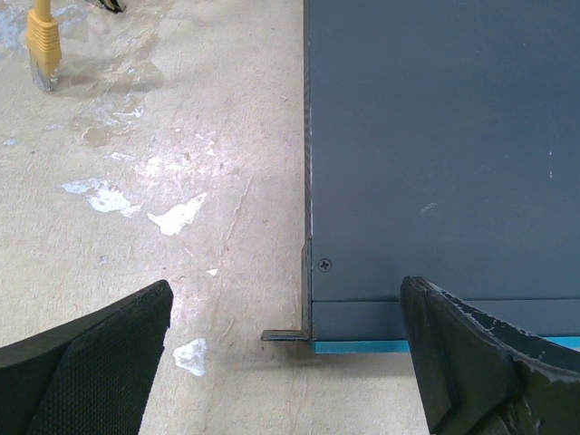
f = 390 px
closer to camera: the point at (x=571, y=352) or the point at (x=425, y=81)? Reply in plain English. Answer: Closer: the point at (x=571, y=352)
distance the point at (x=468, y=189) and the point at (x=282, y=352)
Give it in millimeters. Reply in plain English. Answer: My estimate is 116 millimetres.
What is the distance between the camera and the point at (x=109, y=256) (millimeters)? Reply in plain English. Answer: Its depth is about 200 millimetres.
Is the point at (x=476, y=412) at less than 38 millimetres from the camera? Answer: Nope
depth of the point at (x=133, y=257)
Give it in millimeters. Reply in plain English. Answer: Approximately 200 millimetres.
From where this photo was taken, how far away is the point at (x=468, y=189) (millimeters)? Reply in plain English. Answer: Somewhere near 168 millimetres.
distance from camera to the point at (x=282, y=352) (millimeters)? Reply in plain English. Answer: Its depth is about 192 millimetres.
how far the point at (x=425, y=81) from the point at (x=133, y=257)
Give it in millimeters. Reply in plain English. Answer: I'd say 167 millimetres.
